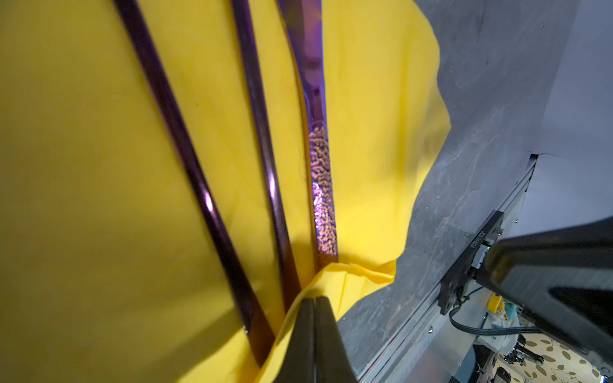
Input: I want the one farther from the camera, point (x=289, y=248) or point (x=242, y=191). Reply in plain English.
Output: Point (x=289, y=248) is more distant.
Input: Tell me how far into the scene point (x=184, y=349) sits, measured from the camera. Reply in plain English.
Output: Depth: 7.8cm.
Input: What's the depth to point (x=425, y=356)? Reply in plain English.
Output: Roughly 32.8cm.
Input: How far is point (x=307, y=242) from where the picture was taken? Reply in plain English.
Output: Roughly 10.2cm from the viewpoint.
